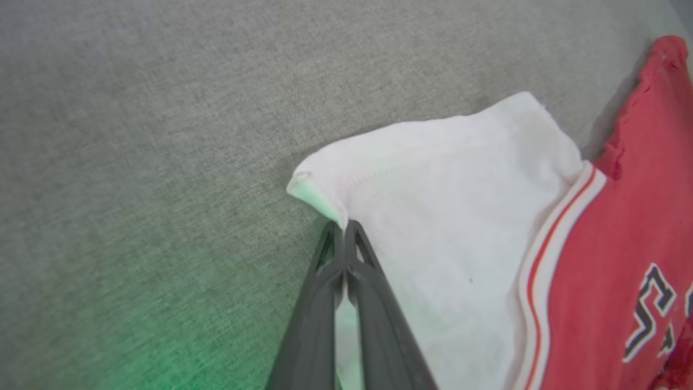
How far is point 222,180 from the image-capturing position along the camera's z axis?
0.123 meters

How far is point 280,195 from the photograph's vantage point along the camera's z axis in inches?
5.04

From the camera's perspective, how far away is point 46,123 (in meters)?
0.109

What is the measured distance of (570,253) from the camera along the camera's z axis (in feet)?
0.510

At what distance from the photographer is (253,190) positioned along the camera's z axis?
126mm

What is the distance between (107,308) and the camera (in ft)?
0.334

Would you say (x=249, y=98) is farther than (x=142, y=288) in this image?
Yes

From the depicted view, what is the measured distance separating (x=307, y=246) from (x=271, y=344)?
0.143 feet

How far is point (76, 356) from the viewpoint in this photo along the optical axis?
3.77 inches

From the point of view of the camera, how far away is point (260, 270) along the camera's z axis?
11.8 centimetres

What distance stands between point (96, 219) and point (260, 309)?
78 mm

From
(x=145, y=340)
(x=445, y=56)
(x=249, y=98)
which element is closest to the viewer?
(x=145, y=340)

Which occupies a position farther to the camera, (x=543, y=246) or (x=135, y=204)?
(x=543, y=246)

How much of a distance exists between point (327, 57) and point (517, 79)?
0.456ft

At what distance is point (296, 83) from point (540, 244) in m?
0.166

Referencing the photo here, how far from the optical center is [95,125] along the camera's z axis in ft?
0.376

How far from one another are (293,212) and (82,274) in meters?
0.087

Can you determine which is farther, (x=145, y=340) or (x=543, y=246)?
(x=543, y=246)

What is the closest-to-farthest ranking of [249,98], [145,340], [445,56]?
[145,340]
[249,98]
[445,56]

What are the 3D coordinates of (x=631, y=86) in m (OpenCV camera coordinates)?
(0.269, -0.095, 0.237)

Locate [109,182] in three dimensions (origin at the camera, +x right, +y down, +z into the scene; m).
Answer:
(-0.102, -0.002, 0.112)

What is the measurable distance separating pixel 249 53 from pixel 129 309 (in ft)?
0.428

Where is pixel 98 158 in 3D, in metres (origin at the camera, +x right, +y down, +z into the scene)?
(-0.108, -0.012, 0.113)
